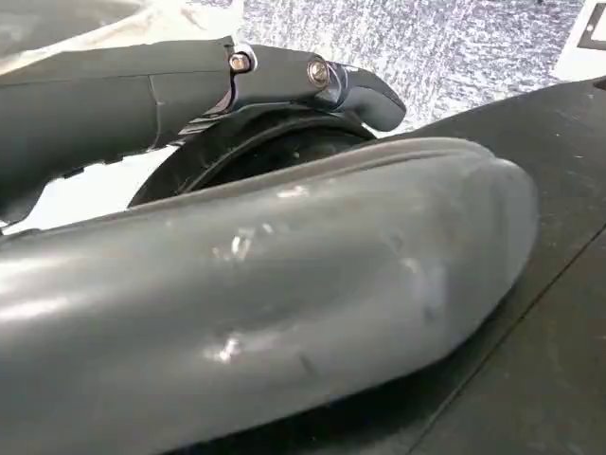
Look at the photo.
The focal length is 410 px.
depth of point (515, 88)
698 millimeters

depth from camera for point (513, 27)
709 millimeters

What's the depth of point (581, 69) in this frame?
626 millimeters

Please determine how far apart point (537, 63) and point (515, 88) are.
47 millimeters

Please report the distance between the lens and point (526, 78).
685 millimeters

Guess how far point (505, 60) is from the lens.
714 millimeters

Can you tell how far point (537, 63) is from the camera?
674 millimeters

